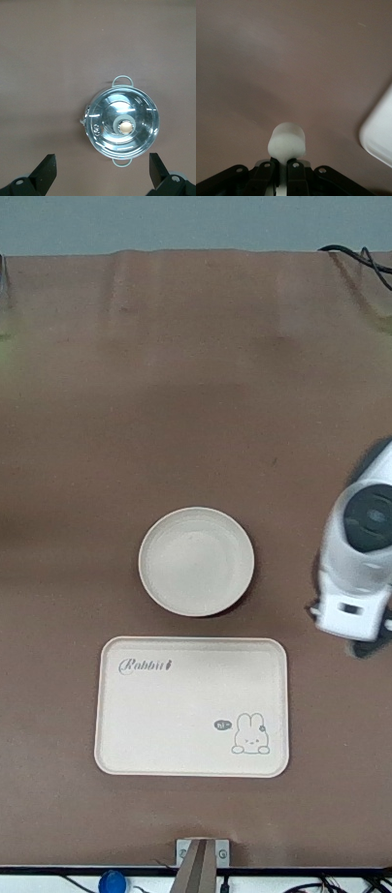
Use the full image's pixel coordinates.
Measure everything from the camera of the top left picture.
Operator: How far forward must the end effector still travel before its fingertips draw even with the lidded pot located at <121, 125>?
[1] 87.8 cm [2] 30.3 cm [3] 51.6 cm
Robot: 2
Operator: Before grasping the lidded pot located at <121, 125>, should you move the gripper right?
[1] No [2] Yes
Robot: 2
